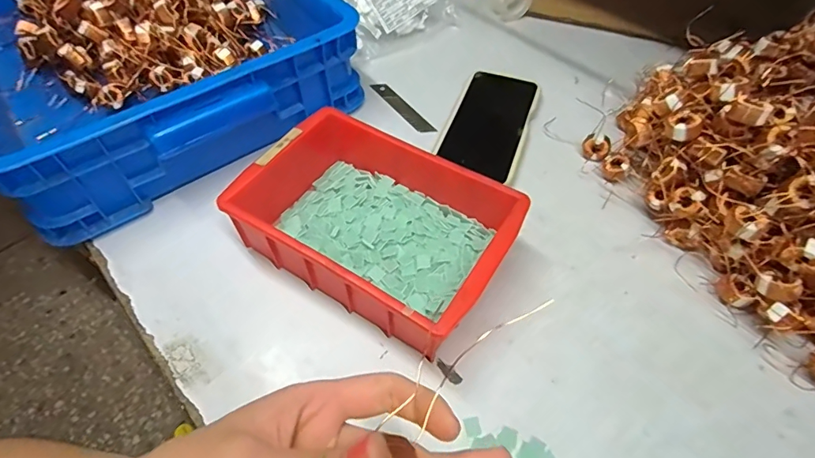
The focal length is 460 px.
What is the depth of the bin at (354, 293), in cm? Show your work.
Opposite edges: (256, 160), (480, 297)
Actual span across the view ≈ 20.7 cm
Apparent span = √((480 - 256)² + (297 - 160)²) = 263 px
Distance from the camera = focal length × actual span / apparent span = 460 × 20.7 / 263 = 36.2 cm
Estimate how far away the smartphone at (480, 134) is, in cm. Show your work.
Opposite edges: (514, 77), (474, 171)
Actual span across the view ≈ 10.6 cm
Apparent span = √((514 - 474)² + (171 - 77)²) = 102 px
Distance from the camera = focal length × actual span / apparent span = 460 × 10.6 / 102 = 47.8 cm
